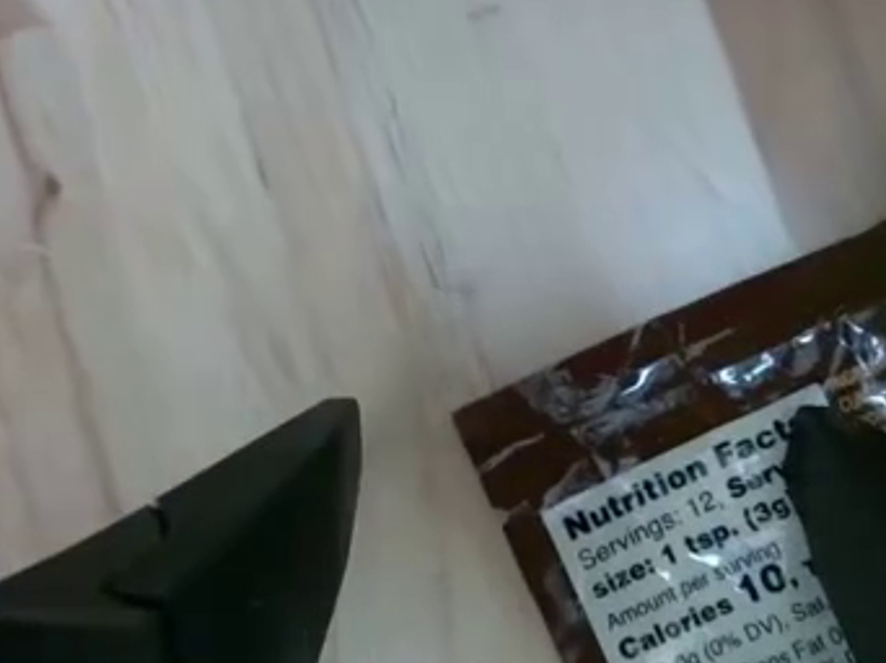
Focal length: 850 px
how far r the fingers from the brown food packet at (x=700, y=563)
2 centimeters
